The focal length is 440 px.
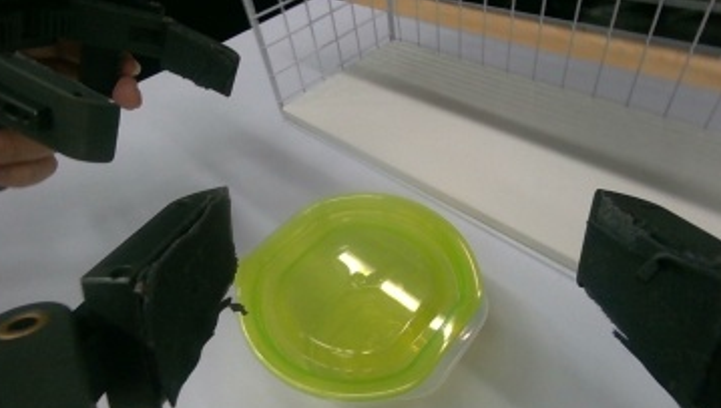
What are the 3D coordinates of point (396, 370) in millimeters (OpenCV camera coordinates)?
(14, 62, 164)

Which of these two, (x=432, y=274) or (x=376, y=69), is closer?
(x=432, y=274)

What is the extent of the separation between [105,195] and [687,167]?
43.0 centimetres

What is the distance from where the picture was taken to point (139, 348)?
0.215 ft

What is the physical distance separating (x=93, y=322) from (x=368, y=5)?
584 mm

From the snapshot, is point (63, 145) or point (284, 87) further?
point (284, 87)

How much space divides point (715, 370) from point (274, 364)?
141mm

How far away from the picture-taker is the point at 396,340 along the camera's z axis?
6.87 inches

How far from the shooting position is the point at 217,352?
0.810ft

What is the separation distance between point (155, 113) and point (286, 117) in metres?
0.148

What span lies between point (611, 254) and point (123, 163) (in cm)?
40.8

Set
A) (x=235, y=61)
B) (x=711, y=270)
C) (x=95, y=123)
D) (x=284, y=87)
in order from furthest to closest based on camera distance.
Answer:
(x=284, y=87), (x=235, y=61), (x=95, y=123), (x=711, y=270)

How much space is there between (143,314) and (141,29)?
0.194 meters

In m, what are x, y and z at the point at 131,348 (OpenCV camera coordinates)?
(-0.034, 0.022, 0.066)

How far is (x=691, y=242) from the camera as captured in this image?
71 millimetres

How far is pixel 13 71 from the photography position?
0.450 ft

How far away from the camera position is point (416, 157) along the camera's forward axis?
1.049ft

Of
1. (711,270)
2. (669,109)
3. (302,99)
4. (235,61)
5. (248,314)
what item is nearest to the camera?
(711,270)

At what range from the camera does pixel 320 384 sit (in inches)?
6.35

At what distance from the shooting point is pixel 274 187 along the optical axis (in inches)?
13.35

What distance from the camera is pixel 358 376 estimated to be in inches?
6.49

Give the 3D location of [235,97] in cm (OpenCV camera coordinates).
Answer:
(-12.8, -11.0, 44.9)

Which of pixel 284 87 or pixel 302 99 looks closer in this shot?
pixel 302 99
